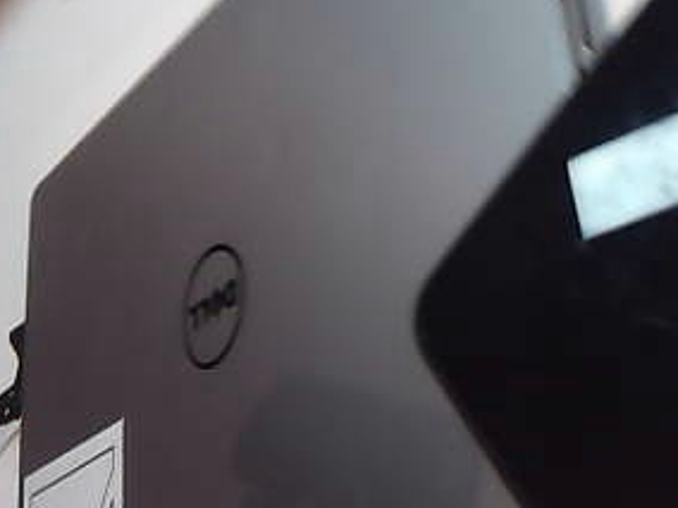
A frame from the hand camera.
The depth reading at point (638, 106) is 21.4 cm.
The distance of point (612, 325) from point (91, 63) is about 40.5 cm.
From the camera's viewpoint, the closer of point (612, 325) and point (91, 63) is point (612, 325).
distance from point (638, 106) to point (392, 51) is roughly 10.2 cm
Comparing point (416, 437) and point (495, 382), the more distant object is point (416, 437).
